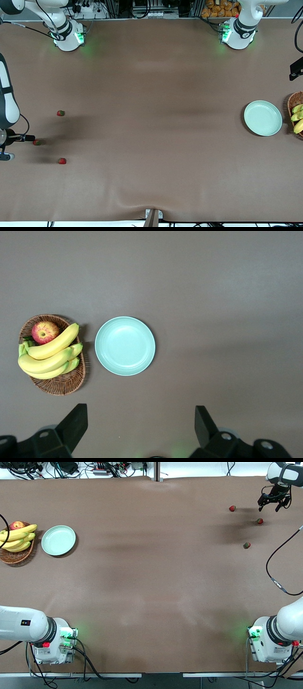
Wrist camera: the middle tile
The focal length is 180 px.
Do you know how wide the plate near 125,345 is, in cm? 19.9
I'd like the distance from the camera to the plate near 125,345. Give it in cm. 62.0
